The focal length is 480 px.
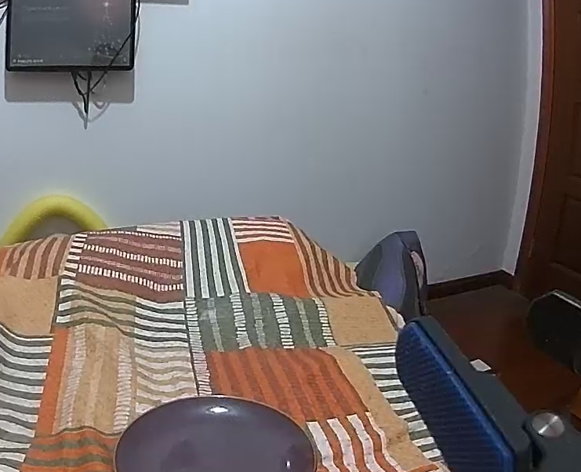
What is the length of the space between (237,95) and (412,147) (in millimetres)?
769

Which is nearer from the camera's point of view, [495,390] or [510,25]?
[495,390]

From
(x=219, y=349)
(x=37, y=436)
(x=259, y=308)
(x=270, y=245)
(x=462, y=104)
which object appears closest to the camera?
(x=37, y=436)

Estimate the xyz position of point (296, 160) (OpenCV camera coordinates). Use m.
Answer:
(0.024, -0.266, 1.695)

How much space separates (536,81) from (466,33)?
496 millimetres

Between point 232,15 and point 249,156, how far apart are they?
0.48m

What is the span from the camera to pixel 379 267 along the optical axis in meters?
1.74

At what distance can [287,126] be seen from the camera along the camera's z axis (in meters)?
1.64

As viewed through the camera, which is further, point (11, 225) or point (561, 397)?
point (561, 397)

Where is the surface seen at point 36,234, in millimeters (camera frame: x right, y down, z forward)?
(-796, 7, 1376)

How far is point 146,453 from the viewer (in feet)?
1.40

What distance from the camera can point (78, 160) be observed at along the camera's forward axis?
138.6cm

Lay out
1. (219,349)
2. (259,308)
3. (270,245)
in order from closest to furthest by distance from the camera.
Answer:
(219,349), (259,308), (270,245)

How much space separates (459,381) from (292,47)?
160.3 centimetres

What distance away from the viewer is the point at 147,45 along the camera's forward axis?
1.36 m

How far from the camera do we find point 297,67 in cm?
158.6

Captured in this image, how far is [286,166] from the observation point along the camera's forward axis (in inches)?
66.39

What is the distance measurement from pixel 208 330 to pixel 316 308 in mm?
177

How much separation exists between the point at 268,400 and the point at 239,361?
9.8 cm

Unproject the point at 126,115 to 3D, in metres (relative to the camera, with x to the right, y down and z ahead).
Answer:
(-0.505, -0.373, 1.405)

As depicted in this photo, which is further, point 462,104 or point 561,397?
point 462,104

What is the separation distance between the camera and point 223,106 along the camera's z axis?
1524 mm

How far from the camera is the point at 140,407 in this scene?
1.607ft
